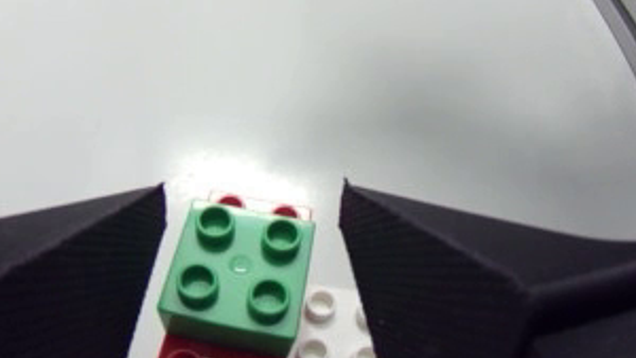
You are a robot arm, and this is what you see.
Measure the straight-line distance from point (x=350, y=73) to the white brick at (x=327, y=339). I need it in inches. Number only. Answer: 5.5
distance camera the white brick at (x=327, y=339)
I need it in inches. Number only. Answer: 5.7
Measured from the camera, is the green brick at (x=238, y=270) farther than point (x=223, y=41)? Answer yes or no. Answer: No
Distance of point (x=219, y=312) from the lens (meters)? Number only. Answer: 0.113
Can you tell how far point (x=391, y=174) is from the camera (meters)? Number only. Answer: 0.206
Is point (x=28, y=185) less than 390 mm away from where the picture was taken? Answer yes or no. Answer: Yes
